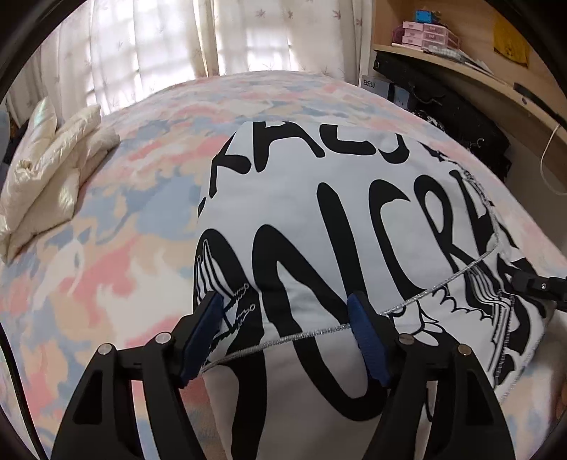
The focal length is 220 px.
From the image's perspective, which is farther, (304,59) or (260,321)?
(304,59)

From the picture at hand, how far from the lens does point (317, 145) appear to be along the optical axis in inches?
6.72

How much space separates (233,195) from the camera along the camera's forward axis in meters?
0.150

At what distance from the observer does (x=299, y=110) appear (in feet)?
1.452

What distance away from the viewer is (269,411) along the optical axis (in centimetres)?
7.7

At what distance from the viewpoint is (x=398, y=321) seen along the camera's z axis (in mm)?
107

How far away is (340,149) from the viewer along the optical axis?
169 millimetres

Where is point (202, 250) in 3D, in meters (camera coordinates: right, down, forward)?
(-0.053, 0.007, 0.140)

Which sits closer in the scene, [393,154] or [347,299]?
[347,299]

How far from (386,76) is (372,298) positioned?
1.152m

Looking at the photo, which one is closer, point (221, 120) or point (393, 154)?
point (393, 154)

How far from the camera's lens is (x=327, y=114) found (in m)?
0.427

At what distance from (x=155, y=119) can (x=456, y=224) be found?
0.667 m

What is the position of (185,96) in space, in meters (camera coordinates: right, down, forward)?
(-0.342, -0.509, 0.595)

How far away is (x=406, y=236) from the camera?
0.133 metres

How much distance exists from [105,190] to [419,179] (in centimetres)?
43.4

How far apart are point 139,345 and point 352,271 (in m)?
0.164
